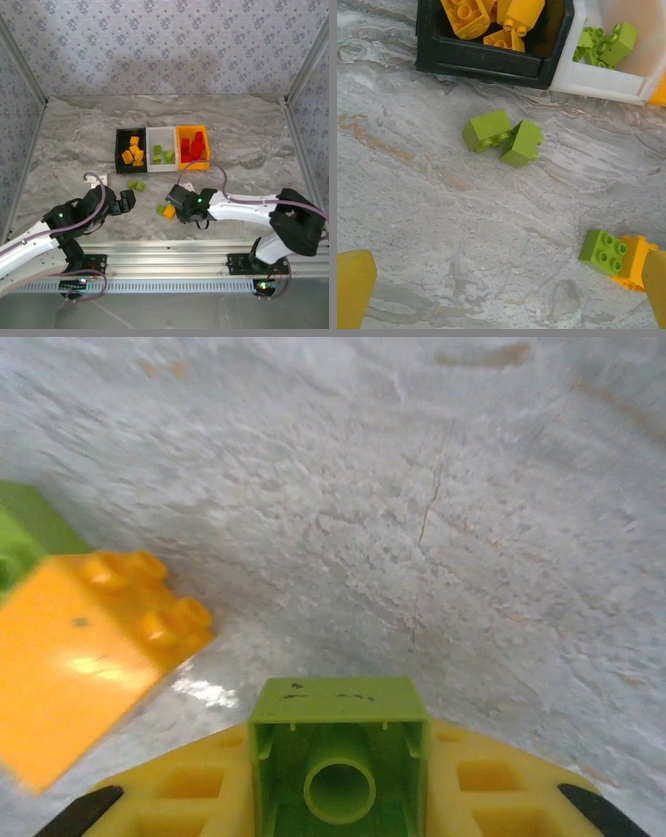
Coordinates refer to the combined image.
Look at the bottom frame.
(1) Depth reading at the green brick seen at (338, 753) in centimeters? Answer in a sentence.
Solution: The green brick seen at (338, 753) is at a depth of 7.2 centimetres.
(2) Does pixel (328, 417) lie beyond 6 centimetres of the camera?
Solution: Yep
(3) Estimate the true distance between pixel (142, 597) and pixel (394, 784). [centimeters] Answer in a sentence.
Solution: Measured point to point, pixel (142, 597) and pixel (394, 784) are 6.6 centimetres apart.
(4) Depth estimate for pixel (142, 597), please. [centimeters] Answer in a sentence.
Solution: Pixel (142, 597) sits 8.8 centimetres from the camera.
